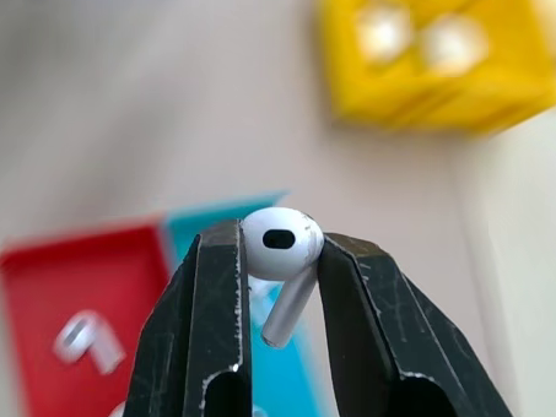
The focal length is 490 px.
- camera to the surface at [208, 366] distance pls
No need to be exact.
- Roughly 0.06 m
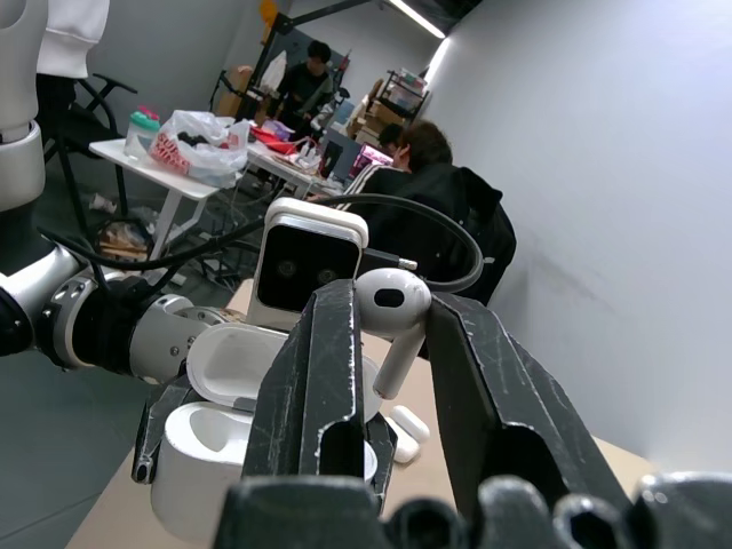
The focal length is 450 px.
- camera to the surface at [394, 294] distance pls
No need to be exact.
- Roughly 0.10 m
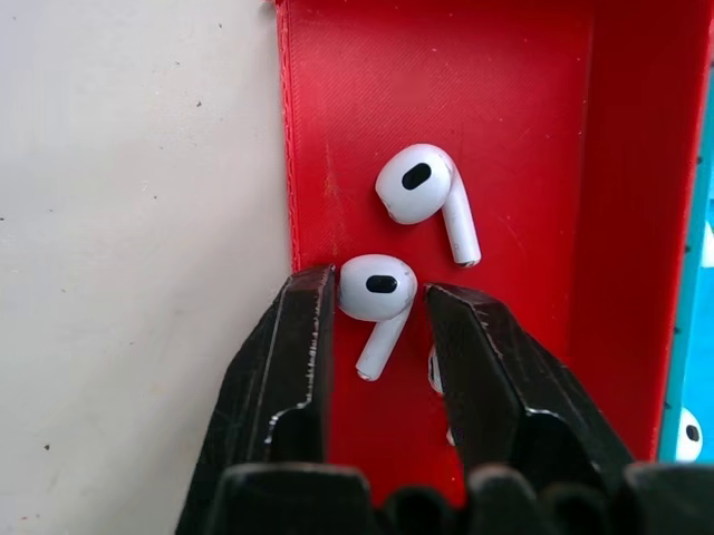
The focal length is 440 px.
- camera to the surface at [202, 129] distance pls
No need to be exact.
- Roughly 0.10 m
